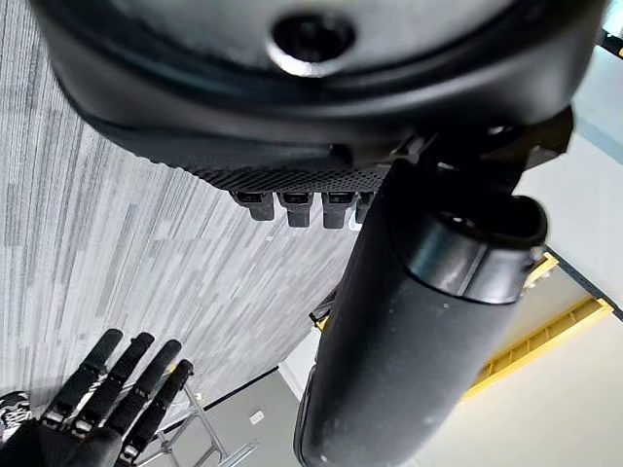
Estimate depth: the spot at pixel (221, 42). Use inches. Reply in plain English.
1.7 in from the camera.
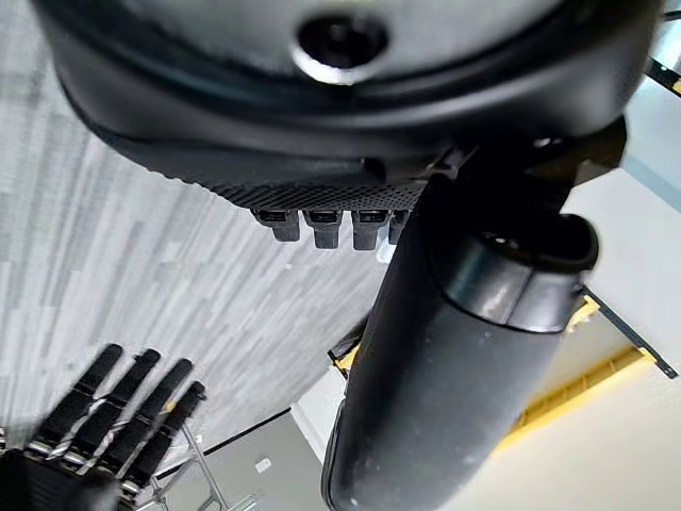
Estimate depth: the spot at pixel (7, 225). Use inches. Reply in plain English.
23.3 in from the camera.
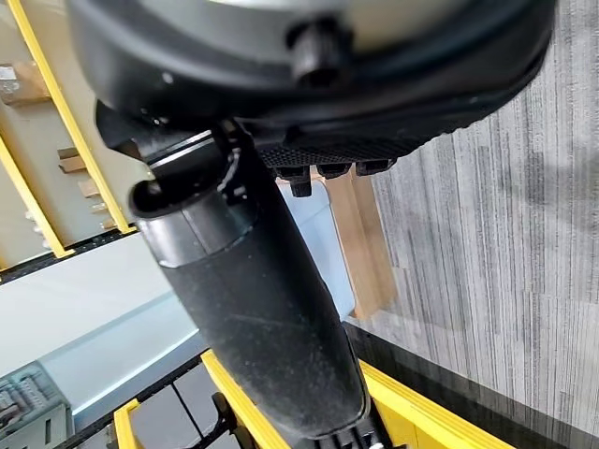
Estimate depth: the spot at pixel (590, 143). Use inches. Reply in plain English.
17.6 in from the camera.
